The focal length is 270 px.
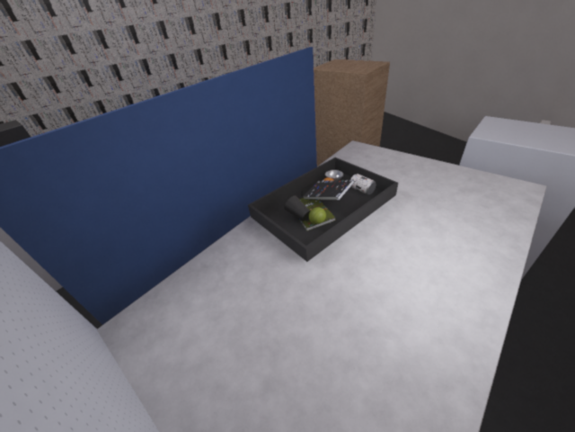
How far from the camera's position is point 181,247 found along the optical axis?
1.460 meters

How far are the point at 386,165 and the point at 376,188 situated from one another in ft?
0.831

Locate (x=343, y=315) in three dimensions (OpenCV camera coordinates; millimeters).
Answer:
(182, 321, 874)

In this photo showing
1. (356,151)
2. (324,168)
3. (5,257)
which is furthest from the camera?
(356,151)

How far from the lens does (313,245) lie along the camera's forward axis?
1031 millimetres

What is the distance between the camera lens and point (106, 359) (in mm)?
743

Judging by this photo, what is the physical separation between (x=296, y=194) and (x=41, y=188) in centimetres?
101.4

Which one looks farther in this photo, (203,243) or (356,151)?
(356,151)

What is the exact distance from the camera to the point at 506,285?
0.897 m

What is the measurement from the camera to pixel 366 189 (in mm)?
1306

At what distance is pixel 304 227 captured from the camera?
121.2cm

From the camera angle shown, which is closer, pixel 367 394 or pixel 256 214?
pixel 367 394

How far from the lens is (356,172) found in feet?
4.740

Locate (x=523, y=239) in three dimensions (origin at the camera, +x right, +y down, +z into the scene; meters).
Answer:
(0.906, 0.091, 1.037)

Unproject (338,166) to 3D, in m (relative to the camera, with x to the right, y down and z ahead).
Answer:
(0.288, -0.278, 1.533)

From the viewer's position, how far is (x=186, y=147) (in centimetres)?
127.4

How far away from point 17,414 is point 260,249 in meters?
0.886

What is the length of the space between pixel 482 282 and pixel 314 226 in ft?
2.094

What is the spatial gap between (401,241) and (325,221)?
1.053 ft

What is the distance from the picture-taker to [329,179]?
53.91 inches

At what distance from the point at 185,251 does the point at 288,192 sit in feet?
2.173

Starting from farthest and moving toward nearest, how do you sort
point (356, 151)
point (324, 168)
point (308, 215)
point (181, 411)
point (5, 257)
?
point (356, 151)
point (324, 168)
point (308, 215)
point (181, 411)
point (5, 257)

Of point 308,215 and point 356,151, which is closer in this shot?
point 308,215
